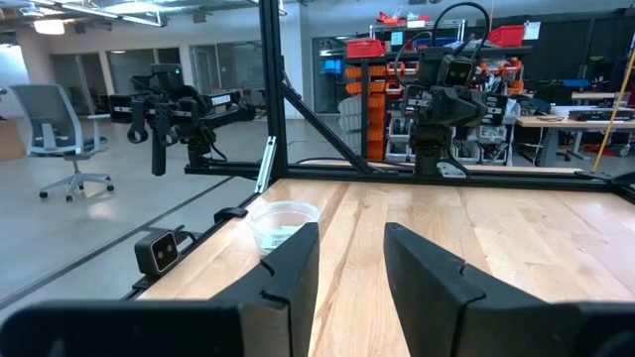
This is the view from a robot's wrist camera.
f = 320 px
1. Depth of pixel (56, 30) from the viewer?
Approx. 4.97 m.
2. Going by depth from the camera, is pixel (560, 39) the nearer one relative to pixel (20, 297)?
No.
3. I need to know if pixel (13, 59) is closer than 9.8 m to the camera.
Yes.
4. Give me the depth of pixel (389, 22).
Approx. 3.55 m.
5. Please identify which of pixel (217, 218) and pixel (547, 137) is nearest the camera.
Pixel (217, 218).
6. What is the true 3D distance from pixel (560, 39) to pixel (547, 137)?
Approx. 1.91 m.
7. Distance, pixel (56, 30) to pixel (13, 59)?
Approx. 0.74 m.
